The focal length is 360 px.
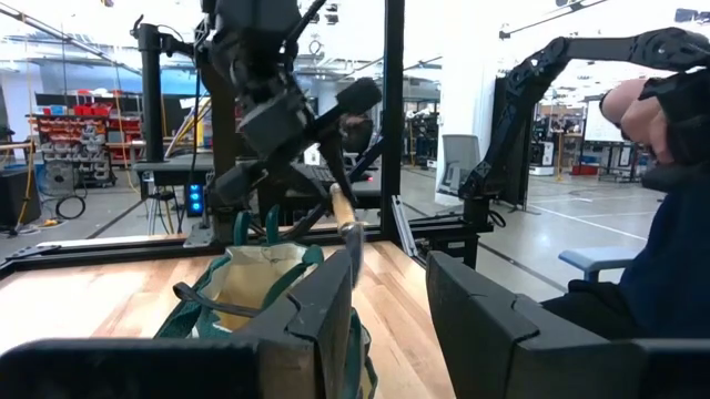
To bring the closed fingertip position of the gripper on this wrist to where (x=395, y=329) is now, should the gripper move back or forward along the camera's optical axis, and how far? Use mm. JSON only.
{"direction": "forward", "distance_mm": 273}

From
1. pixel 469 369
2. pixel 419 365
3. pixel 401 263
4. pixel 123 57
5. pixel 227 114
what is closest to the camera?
pixel 469 369

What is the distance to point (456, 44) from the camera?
340.8cm

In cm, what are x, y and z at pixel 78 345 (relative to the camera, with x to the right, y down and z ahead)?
(-2.8, 1.4, 3.6)

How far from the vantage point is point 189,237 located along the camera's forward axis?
636 mm

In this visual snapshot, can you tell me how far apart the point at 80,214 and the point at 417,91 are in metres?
3.625

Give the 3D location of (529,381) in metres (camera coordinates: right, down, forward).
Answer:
(0.026, 0.027, 0.054)

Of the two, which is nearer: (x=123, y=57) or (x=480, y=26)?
(x=480, y=26)

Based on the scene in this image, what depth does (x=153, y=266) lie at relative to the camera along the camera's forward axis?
54.4 centimetres

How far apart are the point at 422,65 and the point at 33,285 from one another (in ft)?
13.105

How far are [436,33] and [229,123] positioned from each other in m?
3.742

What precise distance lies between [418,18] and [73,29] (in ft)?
11.558

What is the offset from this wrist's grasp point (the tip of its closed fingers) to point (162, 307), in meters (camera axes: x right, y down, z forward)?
(-0.249, 0.109, 0.327)

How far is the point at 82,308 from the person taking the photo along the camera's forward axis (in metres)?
0.439

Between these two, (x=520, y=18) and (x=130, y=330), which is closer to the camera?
(x=130, y=330)

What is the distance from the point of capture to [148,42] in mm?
797

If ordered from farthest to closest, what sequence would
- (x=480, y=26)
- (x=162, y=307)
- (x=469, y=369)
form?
1. (x=480, y=26)
2. (x=162, y=307)
3. (x=469, y=369)

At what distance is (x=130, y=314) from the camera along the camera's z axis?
0.425 m

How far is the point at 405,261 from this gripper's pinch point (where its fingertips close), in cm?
42.8

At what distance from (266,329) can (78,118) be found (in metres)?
4.628

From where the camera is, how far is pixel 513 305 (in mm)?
70

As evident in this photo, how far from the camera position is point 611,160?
13.399 feet

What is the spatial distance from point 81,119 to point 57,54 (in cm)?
70.1

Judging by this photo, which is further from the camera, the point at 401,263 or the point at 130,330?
the point at 401,263

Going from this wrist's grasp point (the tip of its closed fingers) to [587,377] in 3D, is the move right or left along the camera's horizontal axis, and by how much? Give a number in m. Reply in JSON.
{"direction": "right", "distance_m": 0.017}

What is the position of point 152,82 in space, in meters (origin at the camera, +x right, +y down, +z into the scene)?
(-0.518, -0.303, 0.898)

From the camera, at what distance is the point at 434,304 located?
97 millimetres
